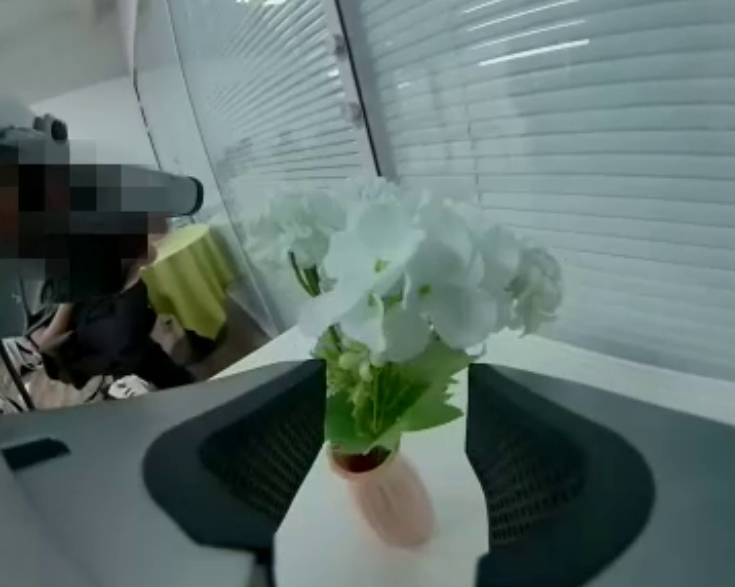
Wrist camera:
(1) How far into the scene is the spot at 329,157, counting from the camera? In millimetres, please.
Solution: 562 millimetres.
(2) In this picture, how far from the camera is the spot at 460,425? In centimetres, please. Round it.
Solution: 32 centimetres.
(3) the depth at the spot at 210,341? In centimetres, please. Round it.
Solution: 205 centimetres.
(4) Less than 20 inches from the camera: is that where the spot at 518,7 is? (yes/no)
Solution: Yes.
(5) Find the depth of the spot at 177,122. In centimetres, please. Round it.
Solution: 142 centimetres.
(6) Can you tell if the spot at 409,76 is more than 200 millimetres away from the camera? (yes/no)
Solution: Yes.
